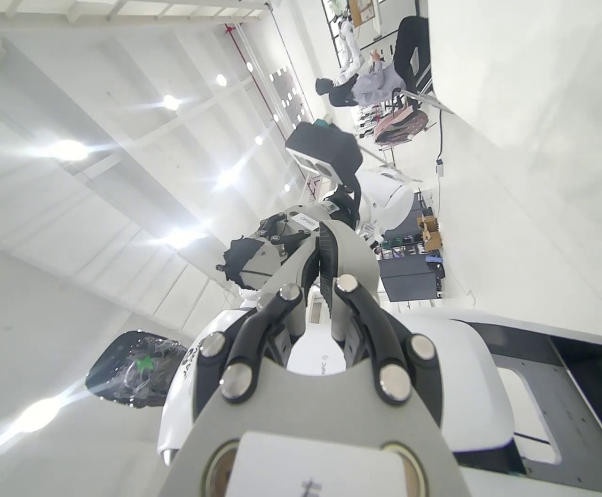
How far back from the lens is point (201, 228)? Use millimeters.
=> 4575 millimeters
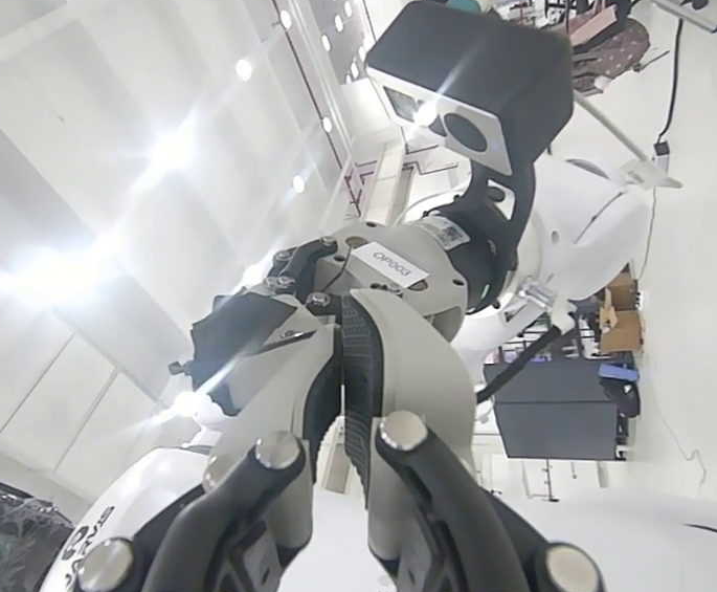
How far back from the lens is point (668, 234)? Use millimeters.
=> 3344 millimeters
